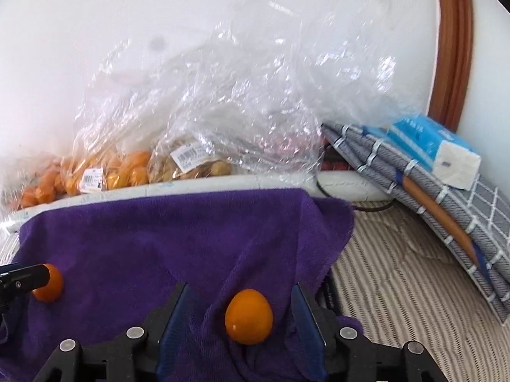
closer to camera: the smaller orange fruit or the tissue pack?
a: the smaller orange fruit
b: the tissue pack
a
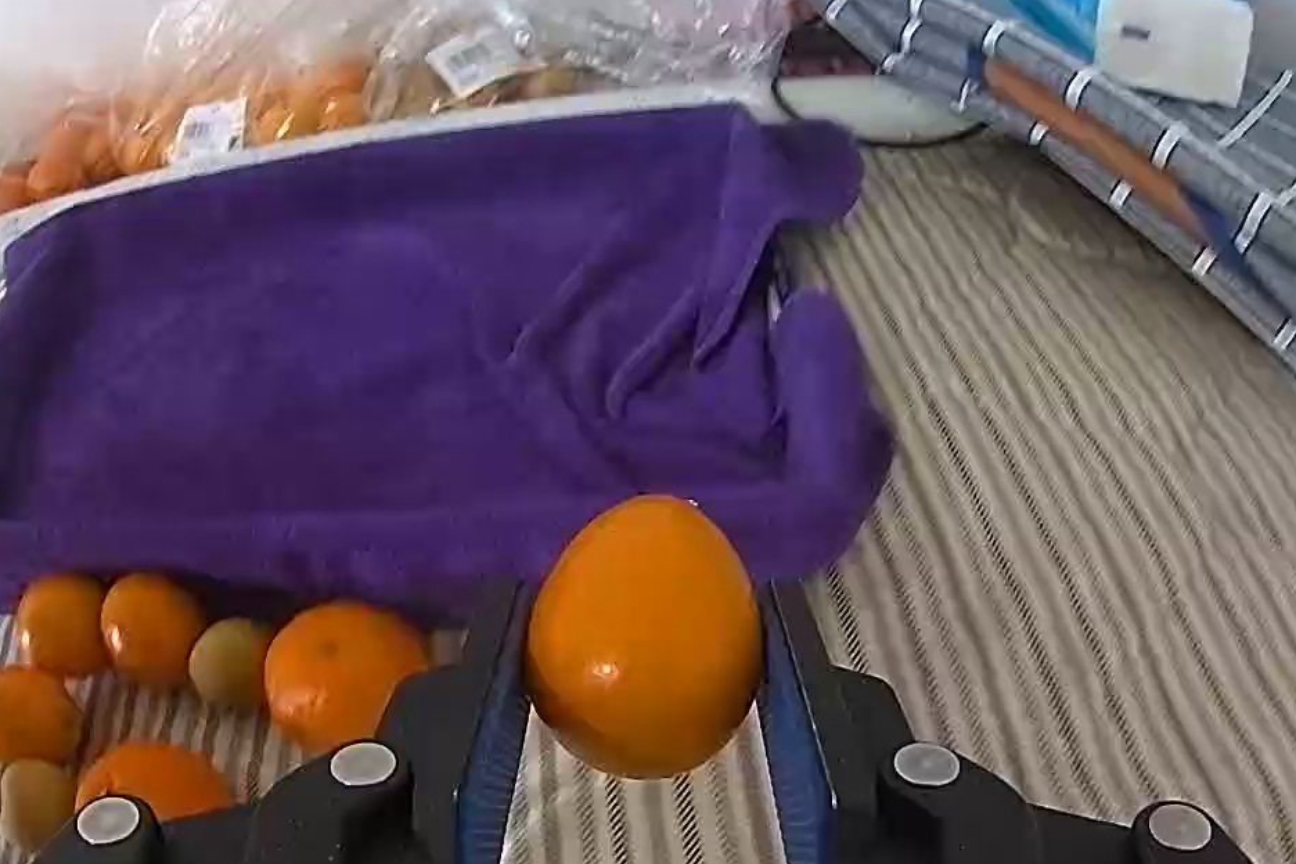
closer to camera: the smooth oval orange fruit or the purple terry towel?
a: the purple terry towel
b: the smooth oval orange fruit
b
